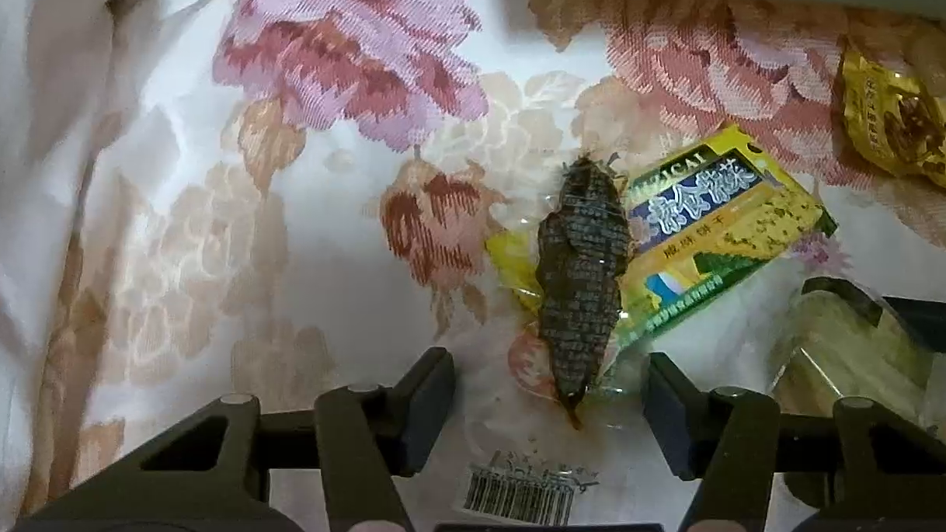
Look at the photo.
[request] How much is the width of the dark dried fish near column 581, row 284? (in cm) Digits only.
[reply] 2.3
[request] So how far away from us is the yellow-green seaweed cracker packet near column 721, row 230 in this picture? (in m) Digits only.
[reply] 0.177
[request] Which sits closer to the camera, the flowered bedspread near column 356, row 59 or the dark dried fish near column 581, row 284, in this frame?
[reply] dark dried fish
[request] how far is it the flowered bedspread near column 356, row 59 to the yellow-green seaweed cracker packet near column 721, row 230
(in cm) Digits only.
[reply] 13.6
